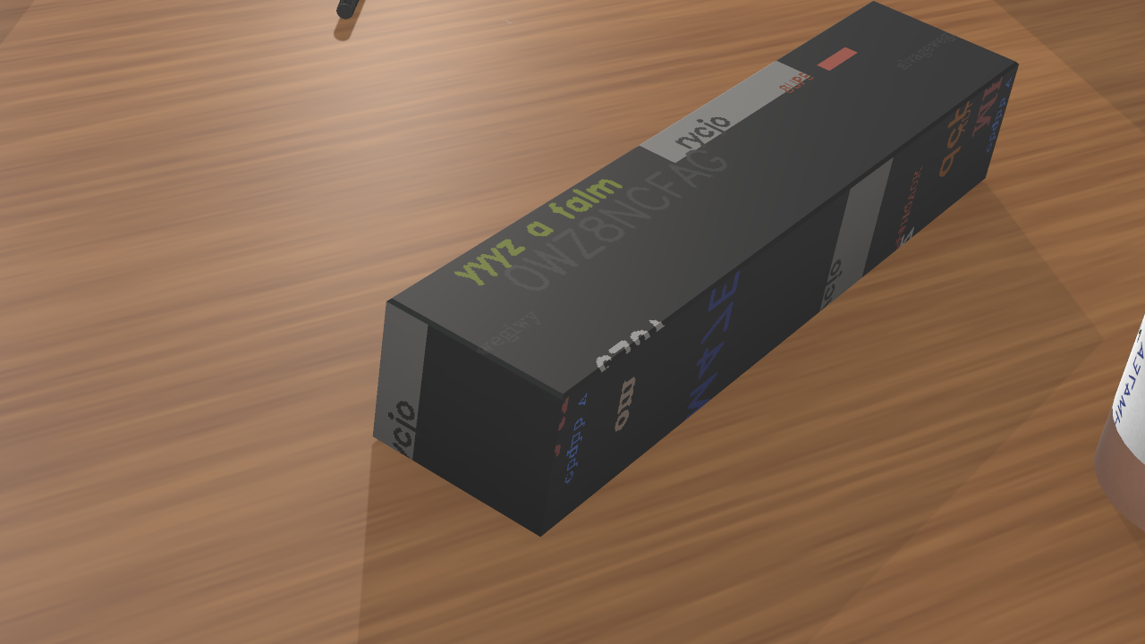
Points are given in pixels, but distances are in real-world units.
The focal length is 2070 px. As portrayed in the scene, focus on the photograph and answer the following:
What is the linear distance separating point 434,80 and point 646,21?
3.12 inches

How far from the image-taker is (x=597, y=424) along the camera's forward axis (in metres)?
0.422

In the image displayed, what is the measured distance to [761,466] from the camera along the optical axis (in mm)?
453

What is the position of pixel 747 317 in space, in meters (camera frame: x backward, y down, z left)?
(-0.465, -0.001, -0.039)

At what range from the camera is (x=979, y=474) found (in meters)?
0.461

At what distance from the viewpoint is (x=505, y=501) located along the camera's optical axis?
16.74 inches

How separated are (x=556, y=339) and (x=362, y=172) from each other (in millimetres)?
129

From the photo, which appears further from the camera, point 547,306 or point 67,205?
point 67,205

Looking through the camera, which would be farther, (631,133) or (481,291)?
(631,133)

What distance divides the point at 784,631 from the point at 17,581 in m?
0.150

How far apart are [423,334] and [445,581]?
0.164ft

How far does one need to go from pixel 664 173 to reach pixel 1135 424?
0.119m

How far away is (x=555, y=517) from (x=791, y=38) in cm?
24.4

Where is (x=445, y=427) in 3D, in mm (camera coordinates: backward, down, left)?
(-427, 22, 26)

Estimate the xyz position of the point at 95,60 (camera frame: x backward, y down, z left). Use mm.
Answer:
(-556, -70, 129)

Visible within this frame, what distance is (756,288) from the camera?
1.514 feet

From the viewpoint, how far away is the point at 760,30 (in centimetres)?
62.3

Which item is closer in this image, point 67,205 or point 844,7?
point 67,205

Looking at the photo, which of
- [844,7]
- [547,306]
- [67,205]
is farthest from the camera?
[844,7]

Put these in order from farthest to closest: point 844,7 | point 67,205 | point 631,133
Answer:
point 844,7
point 631,133
point 67,205

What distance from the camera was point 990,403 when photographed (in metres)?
0.484

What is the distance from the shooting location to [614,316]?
1.401ft

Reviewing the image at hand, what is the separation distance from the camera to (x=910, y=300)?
51.4 centimetres
